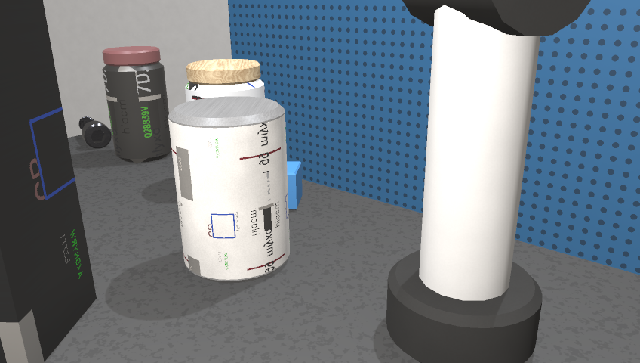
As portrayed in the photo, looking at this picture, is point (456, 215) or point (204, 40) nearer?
point (456, 215)

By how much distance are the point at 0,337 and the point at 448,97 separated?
240mm

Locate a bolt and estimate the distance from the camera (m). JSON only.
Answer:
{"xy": [94, 132], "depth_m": 0.645}

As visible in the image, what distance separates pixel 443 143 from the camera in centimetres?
24.4

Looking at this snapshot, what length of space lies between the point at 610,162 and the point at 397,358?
399 mm

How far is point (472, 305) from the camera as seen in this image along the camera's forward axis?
0.26m

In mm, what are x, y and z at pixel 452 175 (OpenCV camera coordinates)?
(61, -3, 244)

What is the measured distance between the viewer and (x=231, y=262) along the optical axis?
1.106 ft

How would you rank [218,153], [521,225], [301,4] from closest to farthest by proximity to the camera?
1. [218,153]
2. [521,225]
3. [301,4]

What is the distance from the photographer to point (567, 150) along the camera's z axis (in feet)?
1.90

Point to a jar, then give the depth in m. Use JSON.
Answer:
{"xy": [137, 103], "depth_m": 0.565}

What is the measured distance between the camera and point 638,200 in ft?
1.79

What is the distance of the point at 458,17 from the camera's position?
22.2cm

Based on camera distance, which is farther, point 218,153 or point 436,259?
point 218,153

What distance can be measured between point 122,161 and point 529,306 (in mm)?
476

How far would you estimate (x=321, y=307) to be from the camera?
1.047ft

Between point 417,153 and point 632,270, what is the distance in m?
0.28

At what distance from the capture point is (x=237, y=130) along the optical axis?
30.9 centimetres

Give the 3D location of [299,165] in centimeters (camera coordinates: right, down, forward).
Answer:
(-1.8, -1.4, 47.0)
